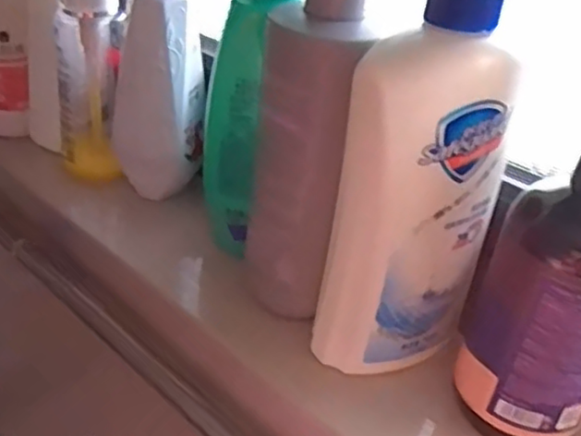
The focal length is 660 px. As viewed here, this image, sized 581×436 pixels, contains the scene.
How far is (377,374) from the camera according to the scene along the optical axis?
40.9 centimetres

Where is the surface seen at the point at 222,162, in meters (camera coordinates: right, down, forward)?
(-0.046, -0.038, 0.443)

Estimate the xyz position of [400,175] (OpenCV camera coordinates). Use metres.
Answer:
(0.053, -0.020, 0.326)

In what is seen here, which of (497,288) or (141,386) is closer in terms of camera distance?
(497,288)

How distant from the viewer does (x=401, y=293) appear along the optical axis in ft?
1.21

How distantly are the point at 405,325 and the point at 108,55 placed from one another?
33.0 cm

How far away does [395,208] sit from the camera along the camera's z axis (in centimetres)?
33.6

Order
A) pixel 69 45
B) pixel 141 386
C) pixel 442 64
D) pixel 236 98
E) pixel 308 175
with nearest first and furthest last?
1. pixel 442 64
2. pixel 308 175
3. pixel 236 98
4. pixel 69 45
5. pixel 141 386

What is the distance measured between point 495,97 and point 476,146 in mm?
25

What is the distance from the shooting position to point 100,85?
0.55 metres

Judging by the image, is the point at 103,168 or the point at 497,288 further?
the point at 103,168

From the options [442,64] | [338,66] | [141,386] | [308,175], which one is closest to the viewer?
[442,64]

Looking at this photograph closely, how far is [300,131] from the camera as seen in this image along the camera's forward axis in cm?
37.3

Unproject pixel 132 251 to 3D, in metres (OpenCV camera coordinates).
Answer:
(-0.158, 0.034, 0.653)

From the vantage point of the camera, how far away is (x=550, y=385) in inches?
13.33

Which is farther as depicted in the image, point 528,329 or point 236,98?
point 236,98

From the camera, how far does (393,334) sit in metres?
0.39

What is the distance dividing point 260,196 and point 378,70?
0.13m

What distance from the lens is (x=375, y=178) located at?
1.082ft

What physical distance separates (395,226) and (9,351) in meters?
0.77

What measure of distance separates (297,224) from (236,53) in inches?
4.57

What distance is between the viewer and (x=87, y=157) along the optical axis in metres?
0.56

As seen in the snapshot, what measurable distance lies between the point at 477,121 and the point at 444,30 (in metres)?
0.05
